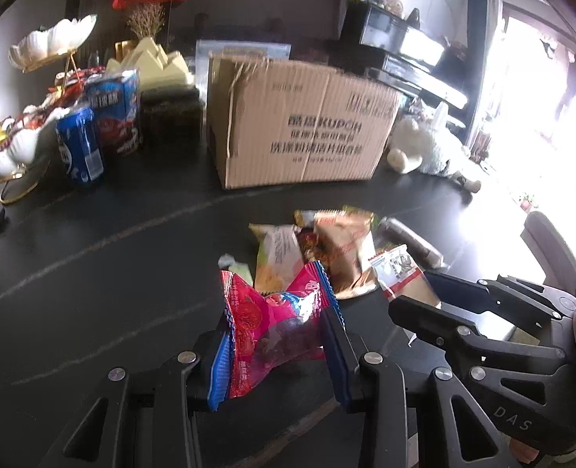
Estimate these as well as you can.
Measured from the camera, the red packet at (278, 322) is 10.0cm away.
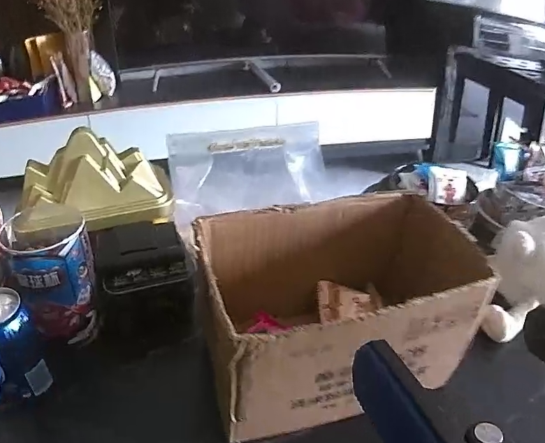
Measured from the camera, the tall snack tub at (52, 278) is 37.8cm away.
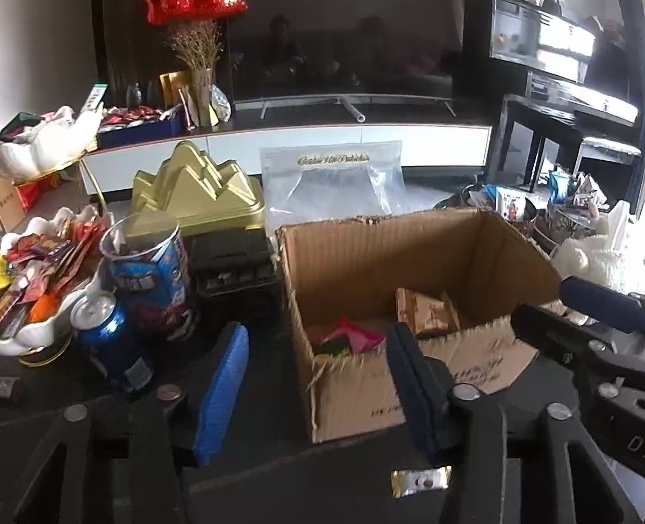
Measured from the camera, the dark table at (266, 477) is 25.7cm away.
